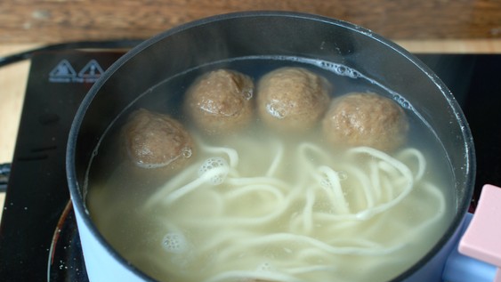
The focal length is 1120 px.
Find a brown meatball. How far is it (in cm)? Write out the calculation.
Position in the image: (366, 122)
Opposite edges: (325, 117), (408, 126)
Size in pixels = √((408 − 325)² + (126 − 117)²) = 83 px
True size ≈ 4.2 cm
Distance = focal length × true size / size in pixels = 1120 × 4.2 / 83 = 56.7 cm
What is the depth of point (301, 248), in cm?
53.6
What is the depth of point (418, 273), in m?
0.456
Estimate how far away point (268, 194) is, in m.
0.562
